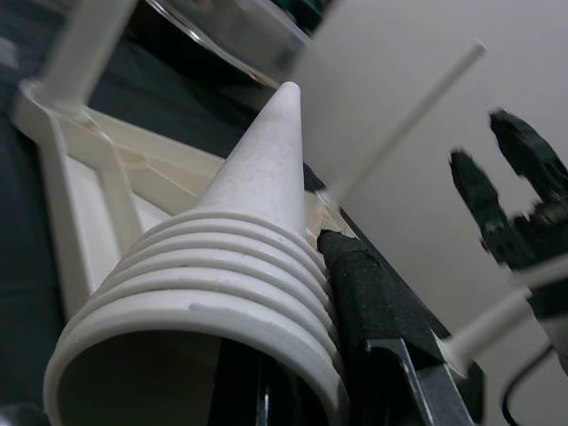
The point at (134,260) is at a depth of 6.4 centimeters.
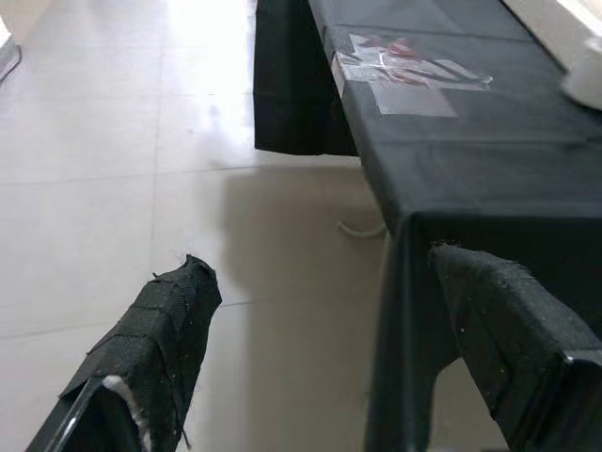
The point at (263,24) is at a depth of 81.6 centimeters.
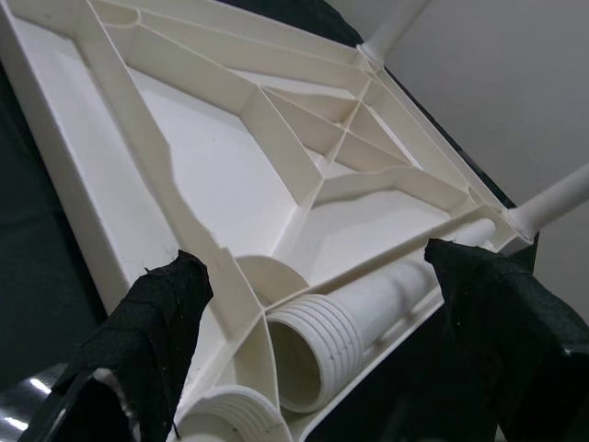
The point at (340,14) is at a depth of 78.1 centimeters.
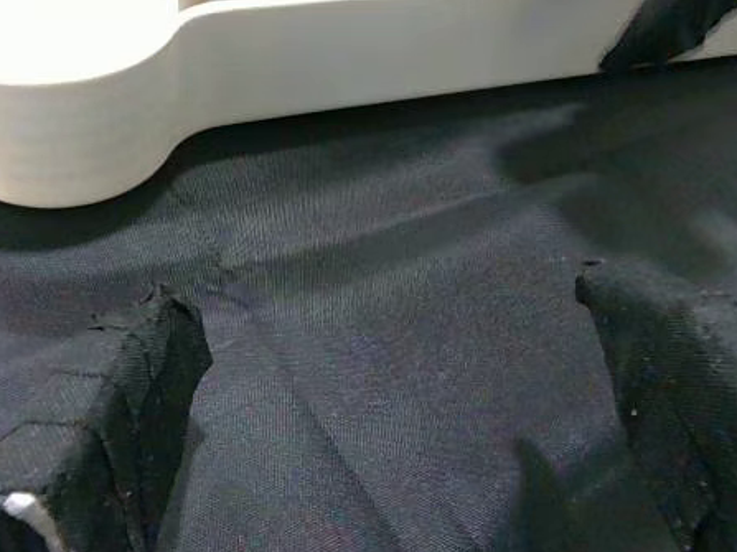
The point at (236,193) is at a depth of 17.9 centimeters.
